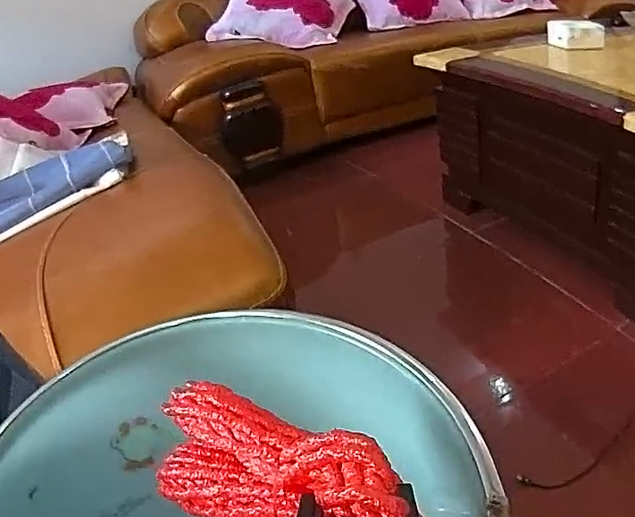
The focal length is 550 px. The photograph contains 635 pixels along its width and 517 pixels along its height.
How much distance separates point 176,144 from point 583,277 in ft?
3.246

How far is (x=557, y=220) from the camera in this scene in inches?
45.87

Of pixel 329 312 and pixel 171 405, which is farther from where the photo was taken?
pixel 329 312

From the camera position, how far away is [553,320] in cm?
108.6

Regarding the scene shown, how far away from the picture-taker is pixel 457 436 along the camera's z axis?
16.9 centimetres

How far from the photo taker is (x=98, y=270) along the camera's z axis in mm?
818

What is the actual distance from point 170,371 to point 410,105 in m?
1.914

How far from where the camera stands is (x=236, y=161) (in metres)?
1.824

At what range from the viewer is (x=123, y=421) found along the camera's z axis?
25.9 centimetres

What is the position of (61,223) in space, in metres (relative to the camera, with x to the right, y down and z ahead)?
(-0.477, -0.083, 0.959)

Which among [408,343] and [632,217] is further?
[408,343]

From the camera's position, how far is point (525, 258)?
50.37 inches

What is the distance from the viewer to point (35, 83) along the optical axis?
224.4cm

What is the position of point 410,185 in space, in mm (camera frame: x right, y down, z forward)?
(285, -232, 1706)

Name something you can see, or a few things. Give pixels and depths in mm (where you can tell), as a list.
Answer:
- red mesh net (285, 461)
- bin (71, 488): 241 mm

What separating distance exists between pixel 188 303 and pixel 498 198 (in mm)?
866

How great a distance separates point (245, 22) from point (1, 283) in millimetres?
1504

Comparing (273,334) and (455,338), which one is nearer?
(273,334)
